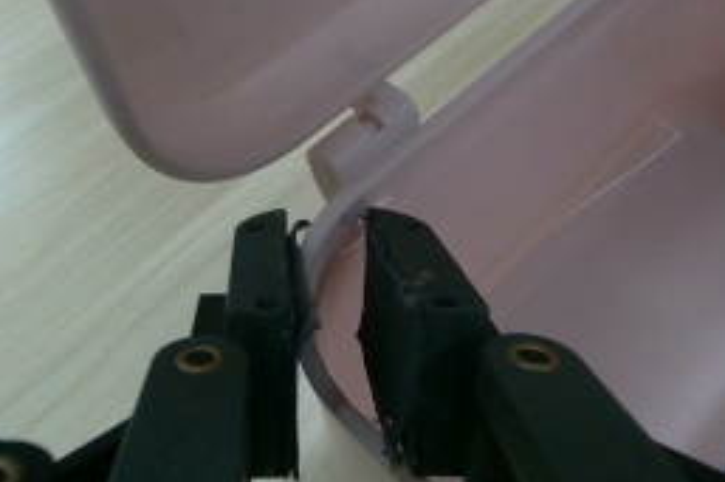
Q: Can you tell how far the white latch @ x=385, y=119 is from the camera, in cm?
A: 8.5 centimeters
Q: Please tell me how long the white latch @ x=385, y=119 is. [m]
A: 0.017 meters
